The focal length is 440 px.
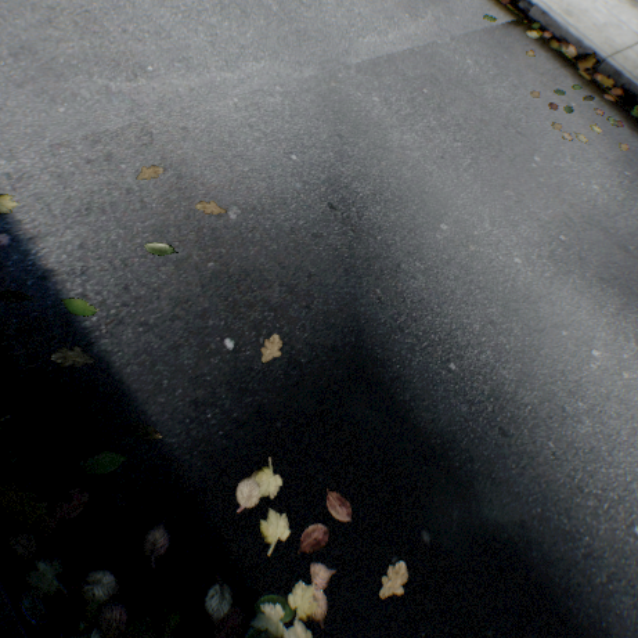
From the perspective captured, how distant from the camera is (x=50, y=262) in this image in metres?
2.34

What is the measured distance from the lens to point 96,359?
2203mm

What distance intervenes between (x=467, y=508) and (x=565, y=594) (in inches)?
25.7

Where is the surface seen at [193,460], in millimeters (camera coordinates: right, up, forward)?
(-624, -687, 2162)

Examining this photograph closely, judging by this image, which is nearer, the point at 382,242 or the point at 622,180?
the point at 382,242

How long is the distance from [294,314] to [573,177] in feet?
11.5

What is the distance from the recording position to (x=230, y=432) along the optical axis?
2.28 meters

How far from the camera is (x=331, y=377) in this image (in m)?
2.62

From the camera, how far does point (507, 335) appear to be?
3.25m

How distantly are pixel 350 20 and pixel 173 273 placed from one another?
3709 mm

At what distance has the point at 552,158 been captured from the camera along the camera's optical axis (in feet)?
15.0

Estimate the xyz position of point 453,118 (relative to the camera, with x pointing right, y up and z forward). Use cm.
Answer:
(129, 196, 432)

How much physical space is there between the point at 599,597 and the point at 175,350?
8.75 feet

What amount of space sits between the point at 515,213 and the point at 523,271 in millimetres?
632

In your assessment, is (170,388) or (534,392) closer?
(170,388)

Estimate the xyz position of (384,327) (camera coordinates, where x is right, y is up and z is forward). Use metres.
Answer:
(0.41, -0.05, 2.91)

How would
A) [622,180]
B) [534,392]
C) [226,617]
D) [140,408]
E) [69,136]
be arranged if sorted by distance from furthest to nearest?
[622,180], [534,392], [69,136], [140,408], [226,617]

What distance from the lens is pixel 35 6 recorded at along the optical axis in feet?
10.3

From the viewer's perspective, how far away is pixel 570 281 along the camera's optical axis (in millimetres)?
3762

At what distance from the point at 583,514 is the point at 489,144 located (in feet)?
10.5

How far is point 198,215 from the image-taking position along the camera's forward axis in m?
2.81

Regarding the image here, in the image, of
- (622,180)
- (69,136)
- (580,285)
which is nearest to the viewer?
(69,136)

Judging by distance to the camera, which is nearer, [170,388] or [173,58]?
[170,388]
